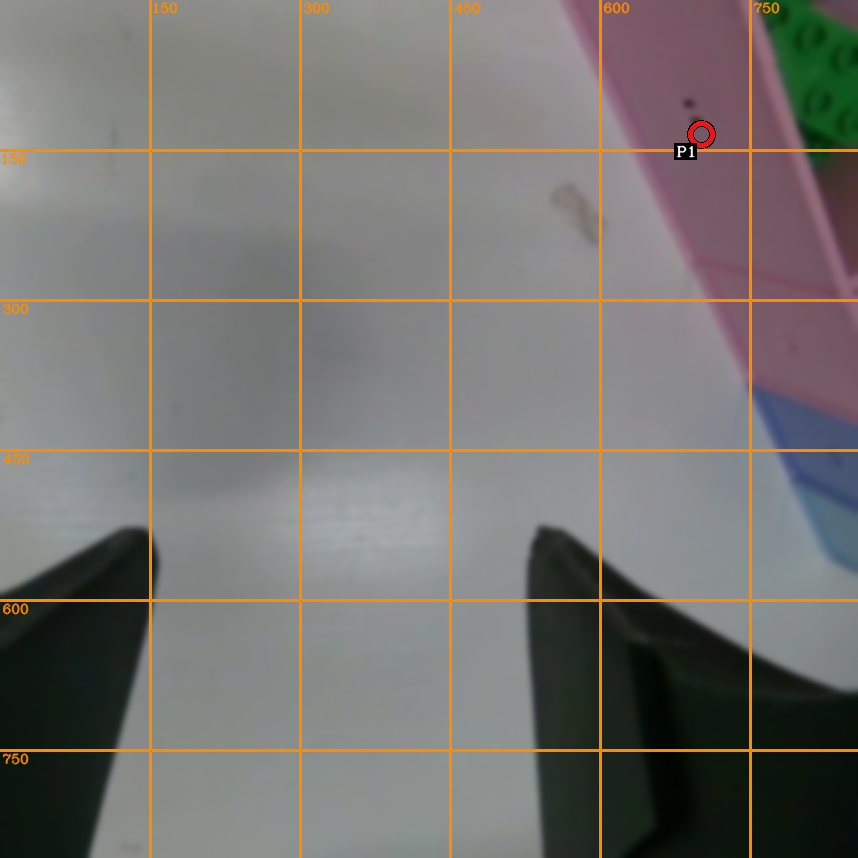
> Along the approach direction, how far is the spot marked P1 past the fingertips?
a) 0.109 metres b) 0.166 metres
b
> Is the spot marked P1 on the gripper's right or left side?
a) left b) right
b
